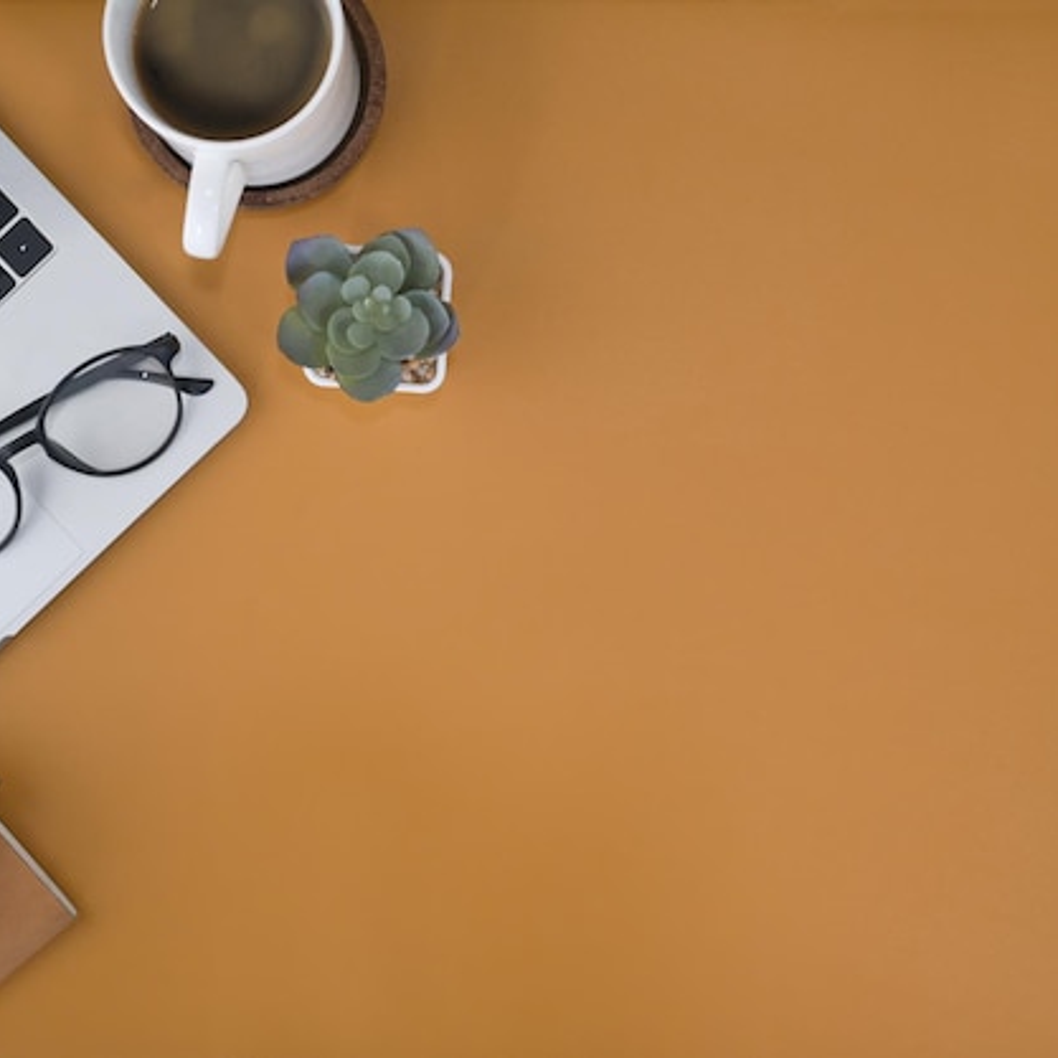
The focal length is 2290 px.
Operator: Does a 12 cm opening suffice to grasp the succulent plant across its width?
[a] Yes
[b] No
Robot: a
Operator: Camera-to-eyeglasses range?
[a] 87.0 cm
[b] 42.0 cm
Robot: a
Operator: distance camera the black eyeglass frame
[a] 41.1 cm
[b] 182.1 cm
[c] 86.5 cm
[d] 19.5 cm
Robot: c
